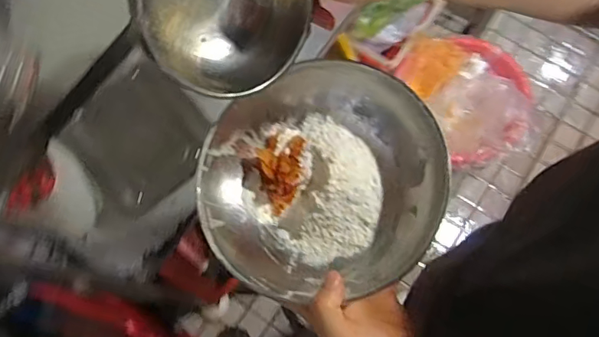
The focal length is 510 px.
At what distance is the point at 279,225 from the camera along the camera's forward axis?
437mm

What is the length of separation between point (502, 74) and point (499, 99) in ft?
0.198

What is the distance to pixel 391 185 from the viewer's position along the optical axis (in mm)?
423

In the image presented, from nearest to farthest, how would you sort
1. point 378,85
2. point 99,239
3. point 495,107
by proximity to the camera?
point 378,85 → point 99,239 → point 495,107

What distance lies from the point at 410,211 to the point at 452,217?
115.0 cm

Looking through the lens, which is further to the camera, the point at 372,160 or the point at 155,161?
the point at 155,161

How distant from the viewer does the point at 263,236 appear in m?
0.436

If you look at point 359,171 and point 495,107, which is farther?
point 495,107

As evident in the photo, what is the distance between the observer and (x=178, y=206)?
0.863m

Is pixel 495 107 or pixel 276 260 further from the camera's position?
pixel 495 107

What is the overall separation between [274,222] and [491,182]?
1.172 meters

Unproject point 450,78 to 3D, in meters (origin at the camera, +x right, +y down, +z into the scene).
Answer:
(0.371, -0.221, 1.242)

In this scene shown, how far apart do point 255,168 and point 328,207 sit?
0.079 meters

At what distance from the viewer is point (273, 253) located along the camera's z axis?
1.397 ft

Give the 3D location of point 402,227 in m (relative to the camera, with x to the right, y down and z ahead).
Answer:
(0.083, 0.048, 0.406)

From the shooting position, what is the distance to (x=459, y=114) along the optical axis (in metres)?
1.241

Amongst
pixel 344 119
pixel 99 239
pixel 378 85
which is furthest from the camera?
pixel 99 239

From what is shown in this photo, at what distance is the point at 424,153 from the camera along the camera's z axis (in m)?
0.406

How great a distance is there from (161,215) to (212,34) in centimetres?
56.7

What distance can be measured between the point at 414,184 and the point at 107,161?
1.868ft

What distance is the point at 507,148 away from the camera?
1128 mm

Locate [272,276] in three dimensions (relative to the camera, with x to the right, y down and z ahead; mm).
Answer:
(-22, 86, 404)

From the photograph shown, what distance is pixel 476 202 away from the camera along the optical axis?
4.789 feet
